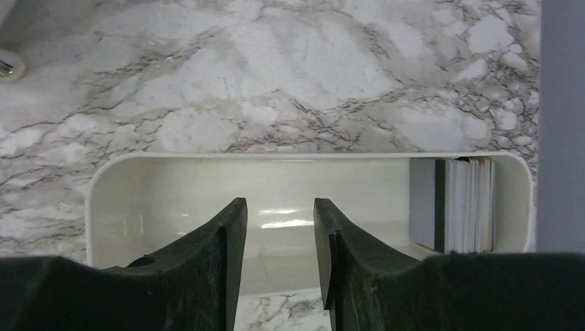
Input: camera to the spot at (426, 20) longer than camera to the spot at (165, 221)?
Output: Yes
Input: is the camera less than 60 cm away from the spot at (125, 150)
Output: Yes
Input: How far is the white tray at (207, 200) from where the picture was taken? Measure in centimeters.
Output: Approximately 27.1 cm
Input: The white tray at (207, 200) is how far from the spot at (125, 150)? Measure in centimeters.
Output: Approximately 8.1 cm
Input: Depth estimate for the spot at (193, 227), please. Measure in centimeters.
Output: Approximately 27.1 cm
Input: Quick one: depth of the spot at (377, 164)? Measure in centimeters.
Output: Approximately 30.5 cm
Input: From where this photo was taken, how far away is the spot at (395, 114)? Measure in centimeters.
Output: Approximately 30.6 cm
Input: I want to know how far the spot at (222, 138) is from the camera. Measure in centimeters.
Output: Approximately 27.0 cm
